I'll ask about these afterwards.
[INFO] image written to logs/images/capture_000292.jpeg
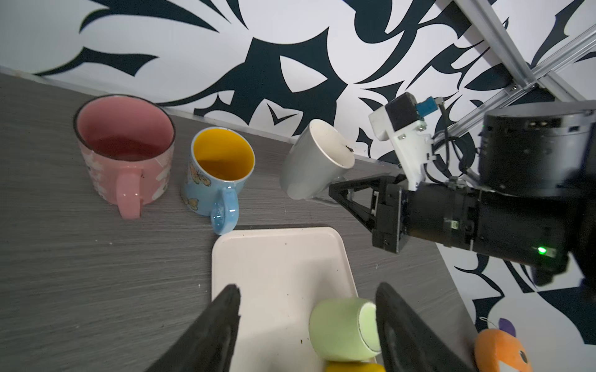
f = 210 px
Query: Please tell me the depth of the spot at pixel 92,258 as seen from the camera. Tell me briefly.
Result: The camera is 24.7 cm from the spot at pixel 92,258.
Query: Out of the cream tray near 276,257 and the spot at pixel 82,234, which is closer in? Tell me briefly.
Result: The spot at pixel 82,234.
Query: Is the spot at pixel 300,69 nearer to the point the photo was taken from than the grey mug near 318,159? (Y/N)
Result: N.
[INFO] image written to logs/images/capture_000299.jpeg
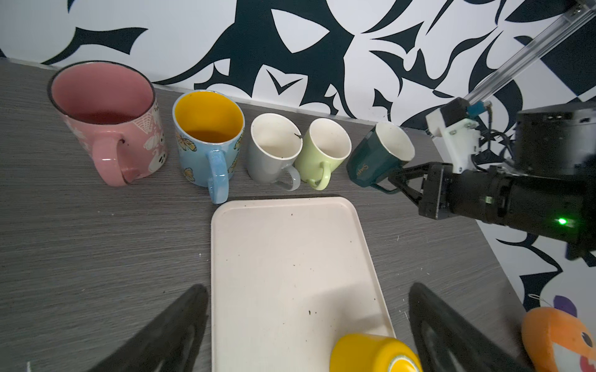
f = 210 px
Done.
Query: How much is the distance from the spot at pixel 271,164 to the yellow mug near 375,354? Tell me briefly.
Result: Around 25.2 cm.
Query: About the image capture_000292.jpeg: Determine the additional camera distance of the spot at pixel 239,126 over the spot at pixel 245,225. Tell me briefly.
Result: I'd say 12.5 cm.
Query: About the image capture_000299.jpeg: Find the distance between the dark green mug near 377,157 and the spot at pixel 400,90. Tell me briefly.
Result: Around 35.3 cm, point to point.
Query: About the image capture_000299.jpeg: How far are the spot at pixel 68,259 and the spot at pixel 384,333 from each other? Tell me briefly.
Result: Roughly 44.0 cm.
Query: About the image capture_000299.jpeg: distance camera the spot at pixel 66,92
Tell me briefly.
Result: Its depth is about 21.6 cm.
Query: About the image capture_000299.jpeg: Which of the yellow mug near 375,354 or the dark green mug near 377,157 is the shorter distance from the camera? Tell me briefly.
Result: The yellow mug is the nearer one.
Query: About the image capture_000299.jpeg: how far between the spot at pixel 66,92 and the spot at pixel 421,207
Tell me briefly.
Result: ~42.0 cm
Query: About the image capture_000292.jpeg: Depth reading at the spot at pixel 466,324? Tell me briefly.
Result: About 58.4 cm.
